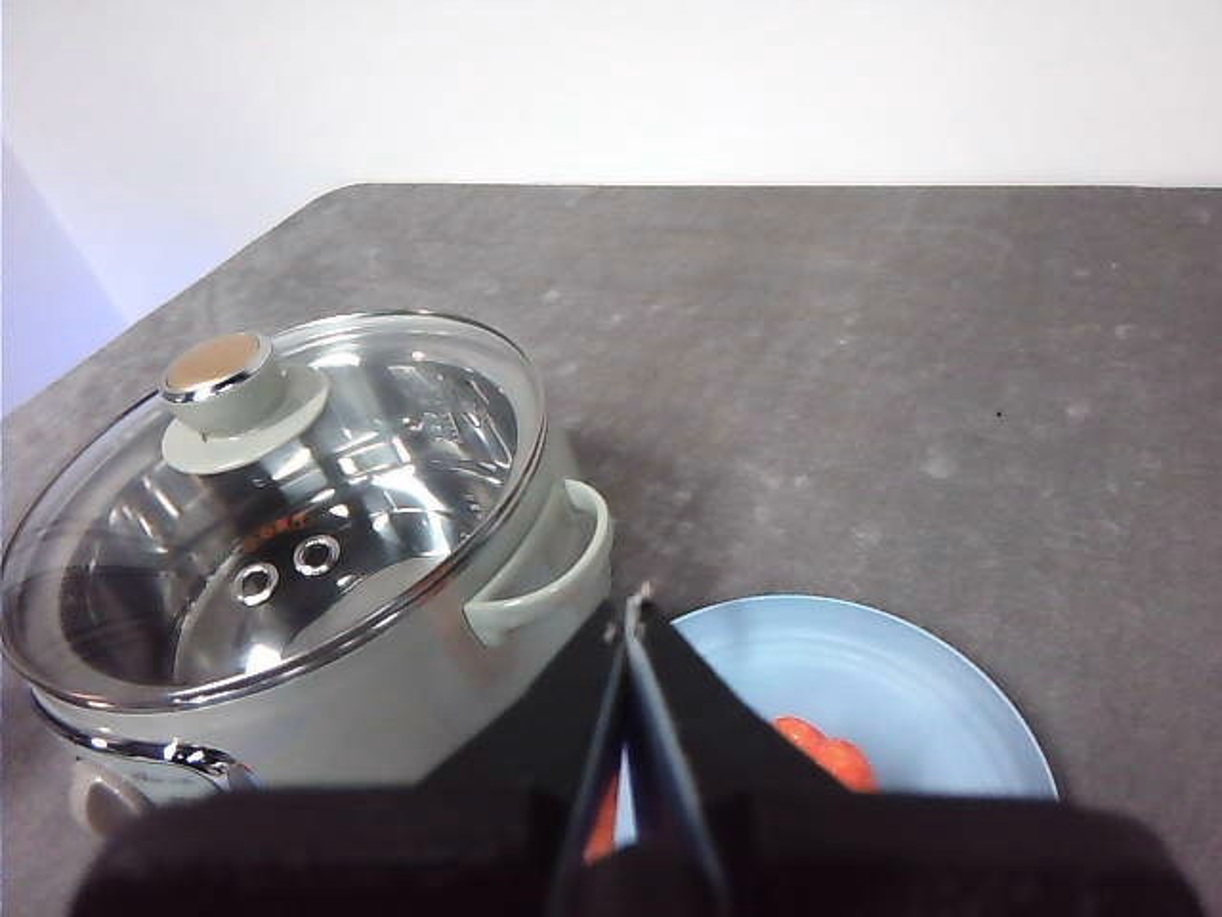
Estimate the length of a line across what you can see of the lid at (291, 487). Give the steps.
True span ≈ 23.4 cm
Edge pixels: (70, 700), (464, 322)
Apparent span = √((464 − 70)² + (700 − 322)²) = 546 px
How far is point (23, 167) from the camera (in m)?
1.36
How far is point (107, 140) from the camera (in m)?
1.20
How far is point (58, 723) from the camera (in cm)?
31.1
